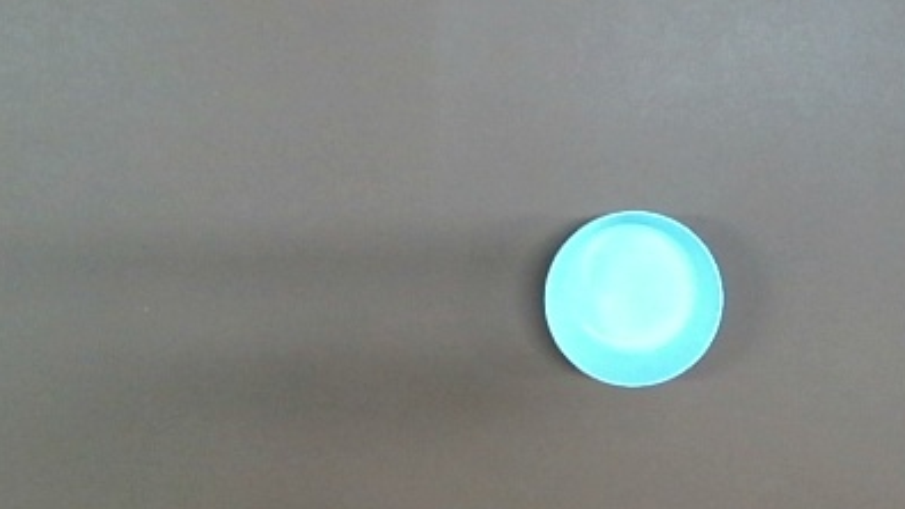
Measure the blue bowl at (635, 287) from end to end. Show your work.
Physical size ≈ 12.2 cm
Edge pixels: (546, 299), (722, 299)
Size in the image = 722 - 546 = 176 px
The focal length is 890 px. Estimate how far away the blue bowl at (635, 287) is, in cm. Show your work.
Distance = focal length * physical size / size in the image = 890 * 12.2 / 176 = 61.7 cm
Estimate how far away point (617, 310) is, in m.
0.635
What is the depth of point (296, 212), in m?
0.634
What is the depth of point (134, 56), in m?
0.617
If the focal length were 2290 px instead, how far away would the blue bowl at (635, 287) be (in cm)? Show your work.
Distance = focal length * physical size / size in the image = 2290 * 12.2 / 176 = 158.7 cm
